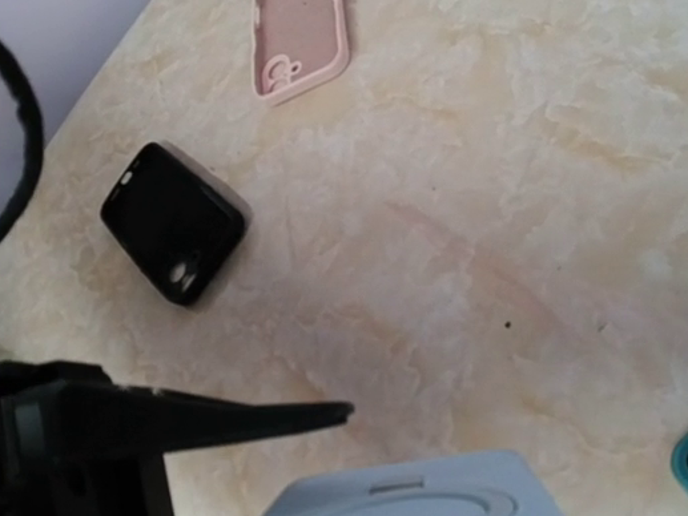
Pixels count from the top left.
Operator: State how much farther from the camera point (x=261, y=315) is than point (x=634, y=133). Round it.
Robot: I'd say 3 in.
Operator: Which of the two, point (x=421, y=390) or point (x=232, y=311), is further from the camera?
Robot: Point (x=232, y=311) lies farther out.
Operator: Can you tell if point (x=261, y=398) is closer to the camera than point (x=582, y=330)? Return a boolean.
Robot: false
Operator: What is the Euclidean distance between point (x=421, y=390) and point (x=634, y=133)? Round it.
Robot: approx 7 in
